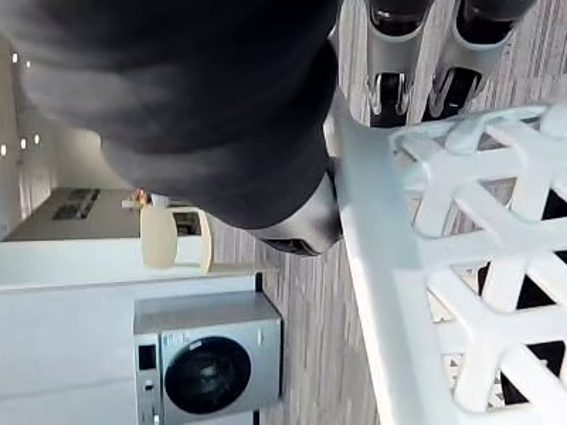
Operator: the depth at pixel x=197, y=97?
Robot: around 62 millimetres
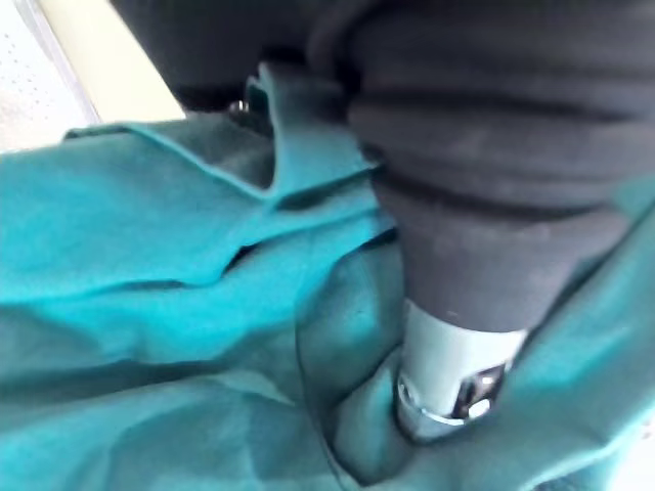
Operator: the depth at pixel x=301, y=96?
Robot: around 81 millimetres
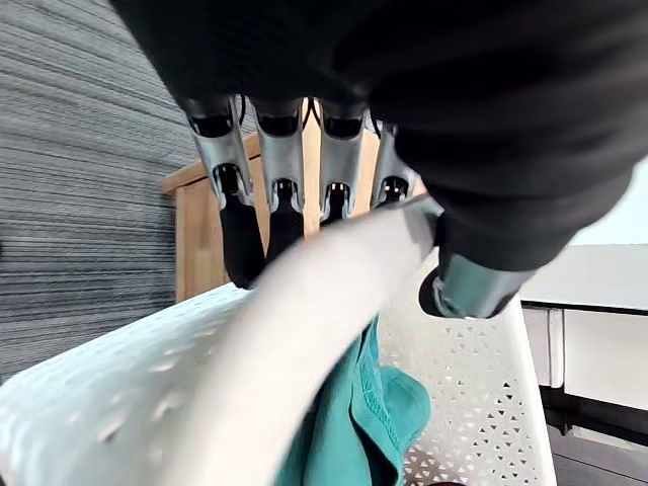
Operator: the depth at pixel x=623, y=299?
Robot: around 405 millimetres
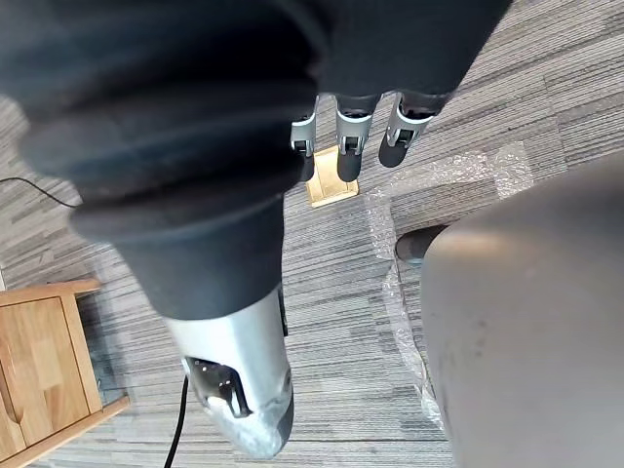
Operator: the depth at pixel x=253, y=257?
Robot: around 64 millimetres
